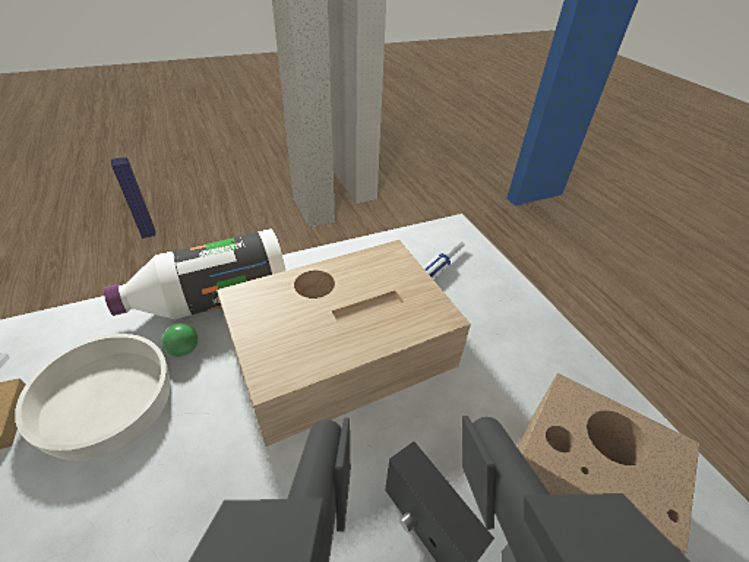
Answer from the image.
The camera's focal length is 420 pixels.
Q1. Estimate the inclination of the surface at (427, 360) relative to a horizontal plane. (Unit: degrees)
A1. 90

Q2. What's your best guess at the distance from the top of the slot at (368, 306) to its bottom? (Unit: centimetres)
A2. 0.6

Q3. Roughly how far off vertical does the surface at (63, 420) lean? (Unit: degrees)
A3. 90

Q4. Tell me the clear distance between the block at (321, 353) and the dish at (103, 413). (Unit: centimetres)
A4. 6.0

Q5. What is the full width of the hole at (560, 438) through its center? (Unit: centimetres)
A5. 2.0

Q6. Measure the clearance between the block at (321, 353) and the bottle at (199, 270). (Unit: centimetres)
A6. 2.0

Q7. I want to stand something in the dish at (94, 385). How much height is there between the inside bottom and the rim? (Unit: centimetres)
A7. 2.2

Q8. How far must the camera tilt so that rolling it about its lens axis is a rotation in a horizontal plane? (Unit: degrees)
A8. 47

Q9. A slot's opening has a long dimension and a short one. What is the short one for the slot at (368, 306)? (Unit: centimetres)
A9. 1.8

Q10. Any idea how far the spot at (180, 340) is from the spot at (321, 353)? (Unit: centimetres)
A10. 14.7

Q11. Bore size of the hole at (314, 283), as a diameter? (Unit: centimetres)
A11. 4.0

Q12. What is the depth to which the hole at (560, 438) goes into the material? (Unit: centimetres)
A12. 2.2

